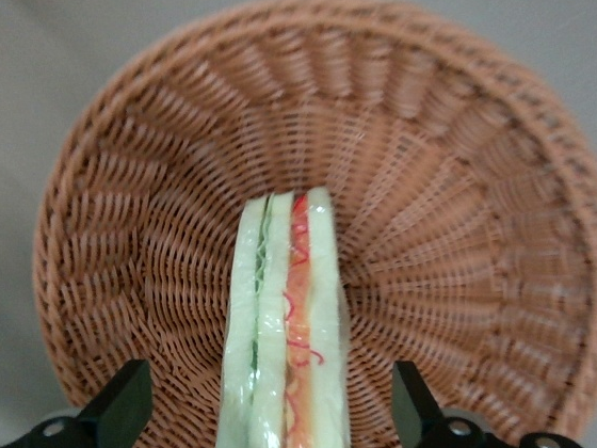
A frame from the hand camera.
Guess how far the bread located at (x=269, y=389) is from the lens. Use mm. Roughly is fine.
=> The bread located at (x=269, y=389) sits 166 mm from the camera.
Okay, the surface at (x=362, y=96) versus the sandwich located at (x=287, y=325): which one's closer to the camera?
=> Of the sandwich located at (x=287, y=325) and the surface at (x=362, y=96), the one nearer the lens is the sandwich located at (x=287, y=325).
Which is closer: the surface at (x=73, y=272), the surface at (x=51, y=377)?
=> Of the two, the surface at (x=73, y=272) and the surface at (x=51, y=377), the one nearest the camera is the surface at (x=73, y=272).
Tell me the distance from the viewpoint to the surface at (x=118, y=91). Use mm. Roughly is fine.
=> Looking through the camera, the surface at (x=118, y=91) is about 198 mm away.
